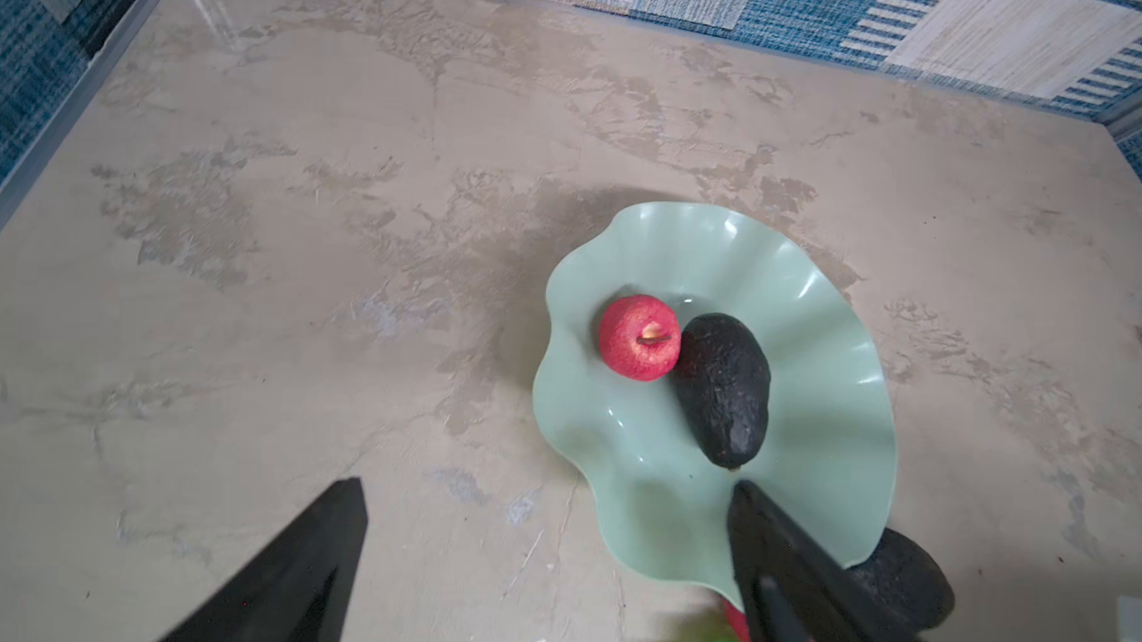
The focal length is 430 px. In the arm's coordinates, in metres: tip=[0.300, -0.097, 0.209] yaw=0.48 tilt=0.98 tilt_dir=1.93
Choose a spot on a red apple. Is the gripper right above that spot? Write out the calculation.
Red apple: at (640, 329)
Spot straight below the gripper: (486, 516)
Offset right in the picture ≈ 0.091 m
Offset up in the picture ≈ 0.098 m
Picture right, in the arm's axes = (cos(yaw), sin(yaw)) = (cos(0.48), sin(0.48)) = (0.887, 0.462)
Picture up, in the arm's axes = (-sin(yaw), cos(yaw)) = (-0.462, 0.887)
Move = offset right × picture right + offset up × picture up = 0.091 × (0.887, 0.462) + 0.098 × (-0.462, 0.887) = (0.035, 0.129) m
New position = tip + move = (0.300, -0.097) + (0.035, 0.129) = (0.335, 0.032) m
Distance to move = √(0.035² + 0.129²) = 0.134 m
Lined up (within 0.02 m)? 0.134 ≥ 0.02, so no
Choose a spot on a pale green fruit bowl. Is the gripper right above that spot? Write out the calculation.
Pale green fruit bowl: at (695, 255)
Spot straight below the gripper: (486, 516)
Offset right in the picture ≈ 0.146 m
Offset up in the picture ≈ 0.160 m
Picture right, in the arm's axes = (cos(yaw), sin(yaw)) = (cos(0.48), sin(0.48)) = (0.887, 0.462)
Picture up, in the arm's axes = (-sin(yaw), cos(yaw)) = (-0.462, 0.887)
Move = offset right × picture right + offset up × picture up = 0.146 × (0.887, 0.462) + 0.160 × (-0.462, 0.887) = (0.056, 0.209) m
New position = tip + move = (0.300, -0.097) + (0.056, 0.209) = (0.356, 0.112) m
Distance to move = √(0.056² + 0.209²) = 0.216 m
Lined up (within 0.02 m)? 0.216 ≥ 0.02, so no
